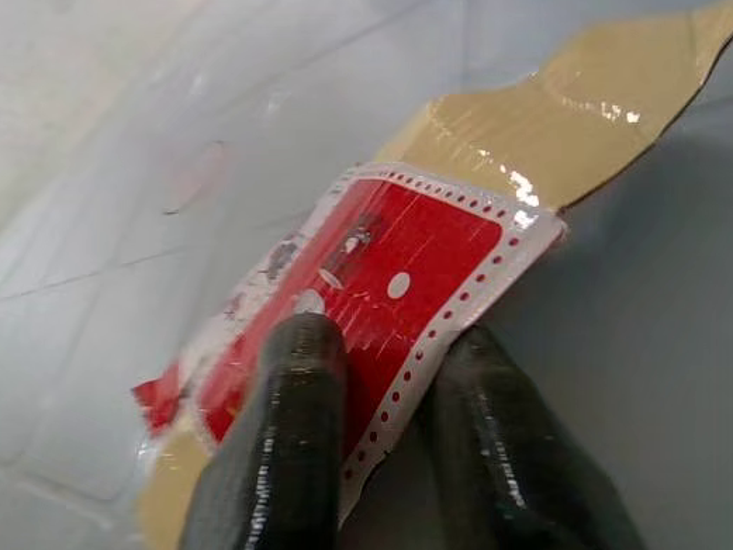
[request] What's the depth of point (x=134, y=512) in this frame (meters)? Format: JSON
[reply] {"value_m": 0.146}
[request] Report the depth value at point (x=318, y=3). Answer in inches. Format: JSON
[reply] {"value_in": 11.5}
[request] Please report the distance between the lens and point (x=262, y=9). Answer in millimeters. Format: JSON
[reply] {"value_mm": 368}
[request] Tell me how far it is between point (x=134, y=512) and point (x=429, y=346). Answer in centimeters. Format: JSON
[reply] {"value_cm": 10.7}
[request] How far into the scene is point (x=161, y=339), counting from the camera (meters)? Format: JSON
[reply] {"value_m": 0.198}
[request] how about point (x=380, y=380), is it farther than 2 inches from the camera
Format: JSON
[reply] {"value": true}
